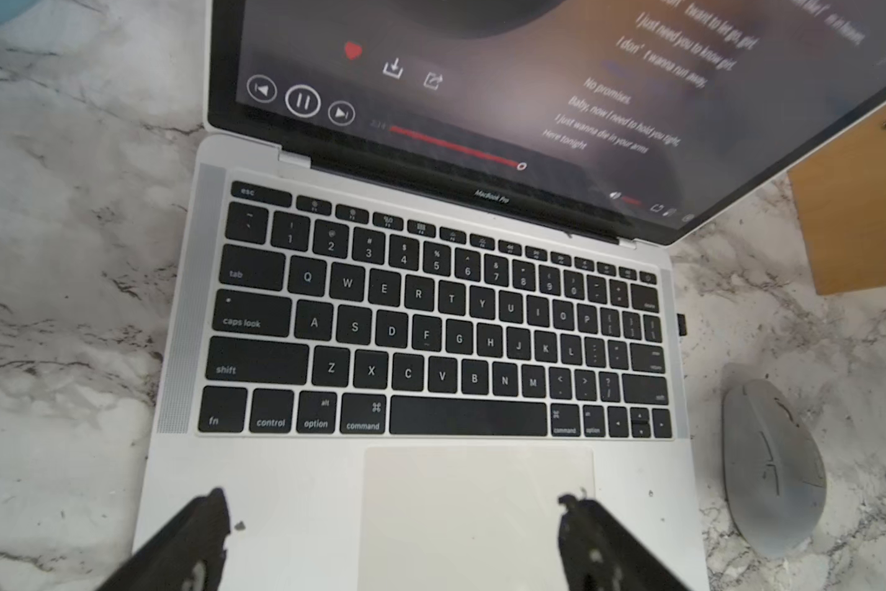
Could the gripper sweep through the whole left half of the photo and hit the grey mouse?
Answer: no
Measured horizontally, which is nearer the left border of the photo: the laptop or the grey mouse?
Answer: the laptop
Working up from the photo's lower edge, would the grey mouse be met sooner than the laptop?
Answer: yes
